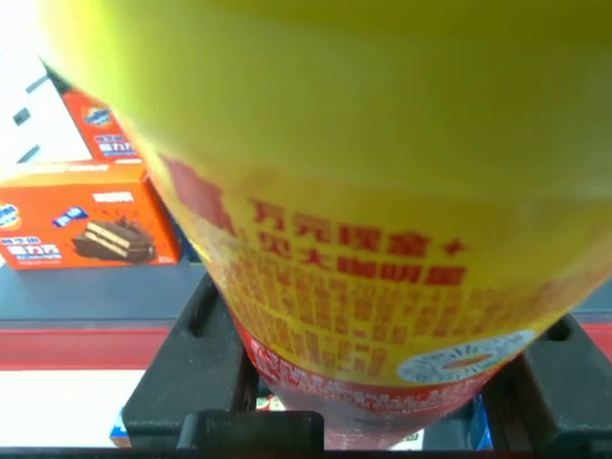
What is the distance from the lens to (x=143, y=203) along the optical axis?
361mm

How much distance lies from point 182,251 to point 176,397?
343mm

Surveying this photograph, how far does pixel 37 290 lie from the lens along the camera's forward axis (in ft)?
1.302

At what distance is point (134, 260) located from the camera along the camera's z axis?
406 mm

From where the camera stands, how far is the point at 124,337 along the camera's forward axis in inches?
14.21

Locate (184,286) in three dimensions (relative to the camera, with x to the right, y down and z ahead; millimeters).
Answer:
(-109, 51, 385)

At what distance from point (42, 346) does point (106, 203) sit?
0.136m

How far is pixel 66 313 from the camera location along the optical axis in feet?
1.229

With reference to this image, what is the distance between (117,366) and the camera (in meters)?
0.372

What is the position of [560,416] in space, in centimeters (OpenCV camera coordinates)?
(4.1, 3.0, 6.5)

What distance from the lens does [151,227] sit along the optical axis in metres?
0.378

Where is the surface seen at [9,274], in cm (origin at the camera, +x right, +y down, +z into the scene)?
(-28.1, 4.3, 41.4)

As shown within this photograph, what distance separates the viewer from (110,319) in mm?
369

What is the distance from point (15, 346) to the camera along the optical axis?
37.3 centimetres
